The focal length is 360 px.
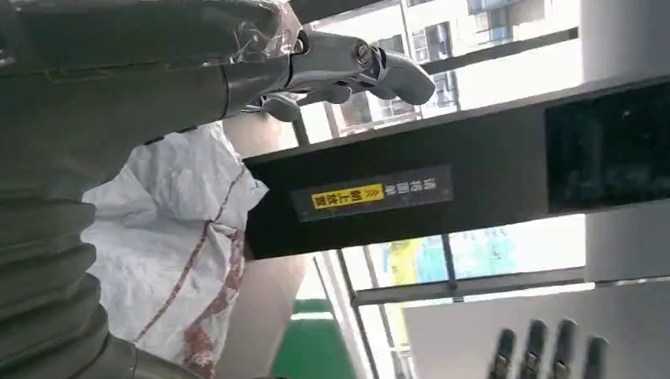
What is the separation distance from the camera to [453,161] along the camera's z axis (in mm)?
424

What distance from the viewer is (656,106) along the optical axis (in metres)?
0.36

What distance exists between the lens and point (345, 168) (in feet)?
1.50

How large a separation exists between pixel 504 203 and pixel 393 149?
153mm

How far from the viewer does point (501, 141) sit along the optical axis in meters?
0.40

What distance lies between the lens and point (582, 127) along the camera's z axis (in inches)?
14.96

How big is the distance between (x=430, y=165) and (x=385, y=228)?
10.6cm

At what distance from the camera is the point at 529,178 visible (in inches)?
16.29

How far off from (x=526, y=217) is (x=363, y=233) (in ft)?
0.68

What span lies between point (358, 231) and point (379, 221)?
3.3 centimetres

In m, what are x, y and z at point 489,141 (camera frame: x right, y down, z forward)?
(0.179, -0.056, 0.406)

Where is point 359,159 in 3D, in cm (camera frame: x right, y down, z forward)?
(3.1, -3.8, 44.7)

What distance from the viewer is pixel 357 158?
44.6 cm

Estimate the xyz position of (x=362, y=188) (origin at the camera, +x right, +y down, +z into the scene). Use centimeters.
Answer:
(3.6, -0.1, 46.2)

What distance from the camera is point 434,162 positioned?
1.408 ft

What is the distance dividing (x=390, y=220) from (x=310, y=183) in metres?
0.12

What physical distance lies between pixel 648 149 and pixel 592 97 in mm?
87

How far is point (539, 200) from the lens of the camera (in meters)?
0.42
